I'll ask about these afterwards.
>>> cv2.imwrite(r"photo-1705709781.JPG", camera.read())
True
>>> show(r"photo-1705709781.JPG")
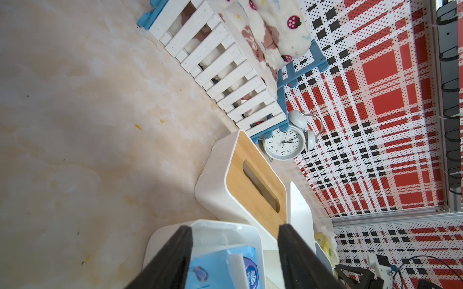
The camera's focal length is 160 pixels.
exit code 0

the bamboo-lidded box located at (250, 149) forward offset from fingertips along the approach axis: 18.0 cm
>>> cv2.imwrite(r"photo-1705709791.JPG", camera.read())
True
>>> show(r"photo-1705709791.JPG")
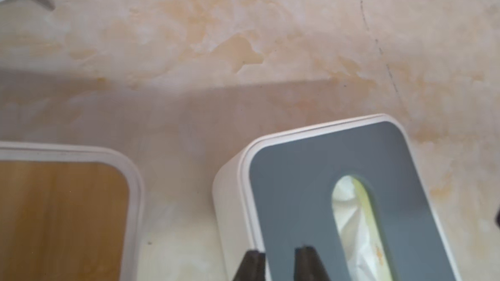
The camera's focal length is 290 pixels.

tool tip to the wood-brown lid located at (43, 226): 8.4 cm
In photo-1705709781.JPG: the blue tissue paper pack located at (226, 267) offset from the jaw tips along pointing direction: 2.1 cm
